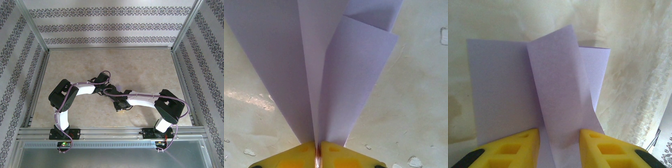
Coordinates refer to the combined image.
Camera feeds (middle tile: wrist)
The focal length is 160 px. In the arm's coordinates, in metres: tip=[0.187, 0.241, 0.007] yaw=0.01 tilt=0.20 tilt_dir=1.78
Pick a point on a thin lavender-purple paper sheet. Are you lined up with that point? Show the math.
Thin lavender-purple paper sheet: at (269, 50)
Where the gripper would land: (319, 148)
Gap right in the image ≈ -0.024 m
Gap up in the image ≈ 0.056 m
Image right, in the arm's axes = (cos(yaw), sin(yaw)) = (cos(0.01), sin(0.01)) = (1.000, 0.010)
Image up, in the arm's axes = (-sin(yaw), cos(yaw)) = (-0.010, 1.000)
Move = gap right × image right + gap up × image up = -0.024 × (1.000, 0.010) + 0.056 × (-0.010, 1.000) = (-0.025, 0.056) m
Target = tip + move = (0.187, 0.241) + (-0.025, 0.056) = (0.162, 0.297) m
Length of the move = √((-0.025)² + 0.056²) = 0.061 m
Lined up (within 0.02 m)? 0.061 ≥ 0.02, so no
